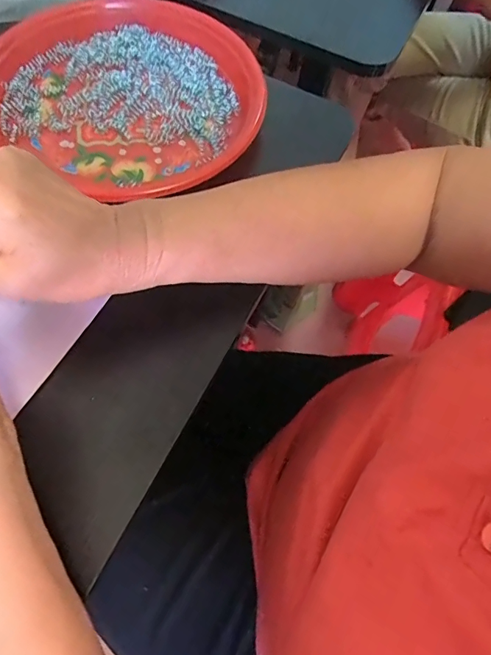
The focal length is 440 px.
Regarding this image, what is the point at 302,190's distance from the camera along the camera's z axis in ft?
0.923

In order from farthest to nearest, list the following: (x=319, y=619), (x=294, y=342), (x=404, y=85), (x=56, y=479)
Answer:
(x=294, y=342)
(x=404, y=85)
(x=56, y=479)
(x=319, y=619)

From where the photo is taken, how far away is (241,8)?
2.214 feet

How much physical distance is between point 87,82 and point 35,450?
1.040 feet

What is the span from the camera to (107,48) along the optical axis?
1.283 ft

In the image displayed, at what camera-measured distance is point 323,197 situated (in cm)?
27.7

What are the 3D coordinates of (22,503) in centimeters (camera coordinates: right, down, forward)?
(-10.3, 8.0, 20.6)

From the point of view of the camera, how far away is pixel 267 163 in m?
0.415

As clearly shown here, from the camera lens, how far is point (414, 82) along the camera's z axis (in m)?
0.714

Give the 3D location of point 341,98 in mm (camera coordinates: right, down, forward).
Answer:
(181, -431, 813)

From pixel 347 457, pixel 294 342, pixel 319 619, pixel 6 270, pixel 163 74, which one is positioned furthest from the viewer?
pixel 294 342

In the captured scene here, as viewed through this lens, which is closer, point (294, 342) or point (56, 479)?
point (56, 479)

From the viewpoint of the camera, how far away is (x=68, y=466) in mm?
360

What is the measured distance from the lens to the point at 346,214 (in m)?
0.280

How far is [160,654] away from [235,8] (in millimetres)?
823

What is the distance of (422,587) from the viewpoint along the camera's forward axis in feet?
0.634

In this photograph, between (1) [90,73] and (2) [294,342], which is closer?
(1) [90,73]

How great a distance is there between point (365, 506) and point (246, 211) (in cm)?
17.5

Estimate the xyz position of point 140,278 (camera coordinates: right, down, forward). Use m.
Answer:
(-0.060, -0.028, 0.250)

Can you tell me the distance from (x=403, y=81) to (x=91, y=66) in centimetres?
55.2

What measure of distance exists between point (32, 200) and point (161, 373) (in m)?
0.271

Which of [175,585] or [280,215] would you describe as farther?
[175,585]

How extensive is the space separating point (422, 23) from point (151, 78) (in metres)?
0.529
